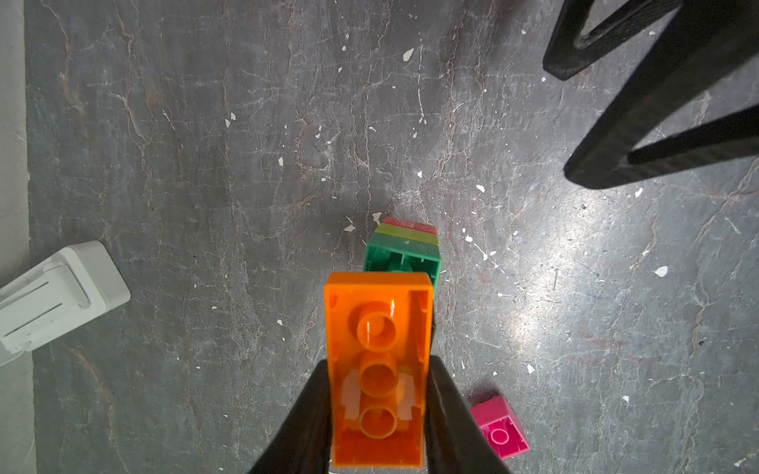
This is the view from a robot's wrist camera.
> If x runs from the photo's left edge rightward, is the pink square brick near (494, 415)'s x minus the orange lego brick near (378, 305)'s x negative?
no
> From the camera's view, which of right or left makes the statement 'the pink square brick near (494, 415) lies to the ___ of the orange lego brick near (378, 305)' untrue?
left
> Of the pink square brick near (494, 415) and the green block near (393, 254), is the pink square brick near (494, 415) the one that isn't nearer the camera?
yes
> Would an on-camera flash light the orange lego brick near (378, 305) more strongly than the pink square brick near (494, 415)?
yes
